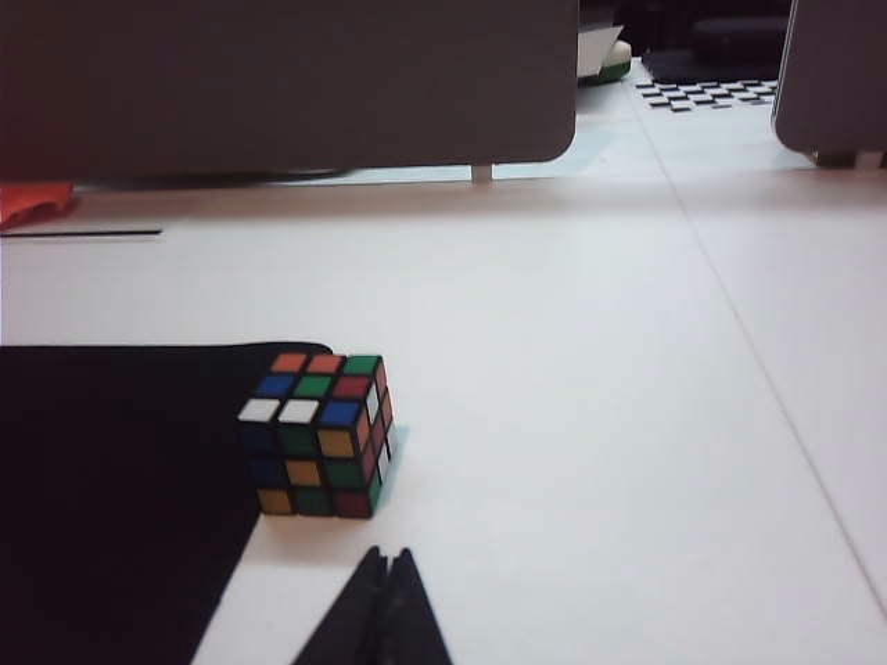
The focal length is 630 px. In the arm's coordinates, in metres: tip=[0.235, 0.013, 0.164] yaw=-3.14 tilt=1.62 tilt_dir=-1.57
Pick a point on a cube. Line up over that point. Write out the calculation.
Cube: pixel (315, 421)
Going straight down, the gripper lands: below the image
Gap right in the image ≈ -0.060 m
Gap up in the image ≈ 0.159 m
Image right, in the arm's axes = (cos(yaw), sin(yaw)) = (cos(-3.14), sin(-3.14)) = (-1.000, -0.002)
Image up, in the arm's axes = (-sin(yaw), cos(yaw)) = (0.002, -1.000)
Move = gap right · image right + gap up · image up = -0.060 · (-1.000, -0.002) + 0.159 · (0.002, -1.000) = (0.060, -0.159) m
Goal = tip + move = (0.235, 0.013) + (0.060, -0.159) = (0.295, -0.146) m
Length of the move = √(0.060² + (-0.159)²) = 0.170 m
Lined up before moving (within 0.02 m)? 0.170 ≥ 0.02, so no
